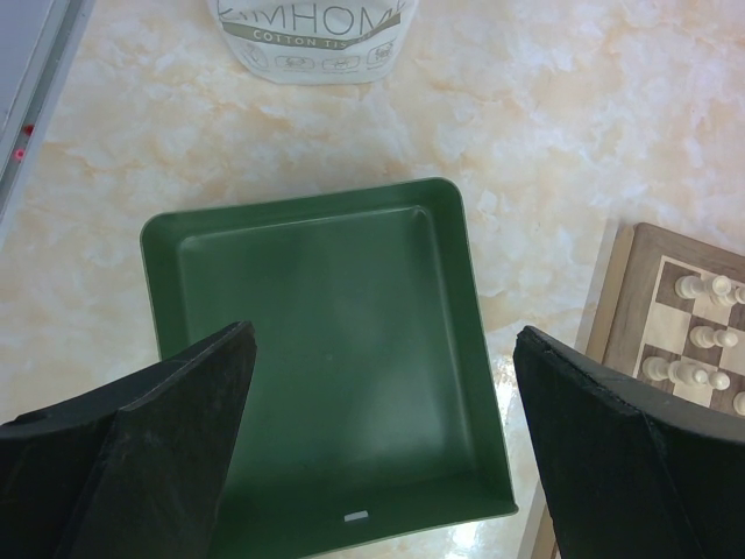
Give the straight-line distance between the white pack and the tool tip.
Options: 0.196 meters | 0.347 meters | 0.614 meters | 0.111 meters
0.196 meters
Compute the lateral displacement of the green tray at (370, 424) from the center of the fingertips. (Unit: m)
0.007 meters left
what's the forward distance to the green tray from the fingertips along the tool axis
Options: 0.042 meters | 0.027 meters | 0.017 meters | 0.066 meters
0.042 meters
